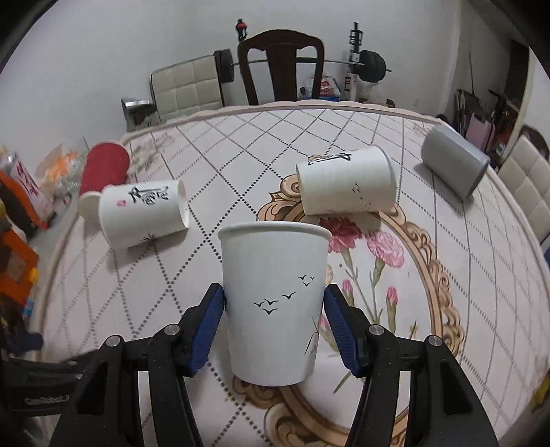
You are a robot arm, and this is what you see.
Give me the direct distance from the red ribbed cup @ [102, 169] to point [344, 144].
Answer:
37.1 centimetres
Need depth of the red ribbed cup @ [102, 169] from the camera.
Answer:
21.9 centimetres
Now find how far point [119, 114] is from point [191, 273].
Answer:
95.5 centimetres
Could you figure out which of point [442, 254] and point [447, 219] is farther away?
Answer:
point [447, 219]
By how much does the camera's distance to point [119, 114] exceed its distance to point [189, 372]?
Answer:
59.1 centimetres
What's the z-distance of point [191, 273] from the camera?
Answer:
18.9 centimetres
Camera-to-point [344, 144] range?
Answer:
30.5 centimetres
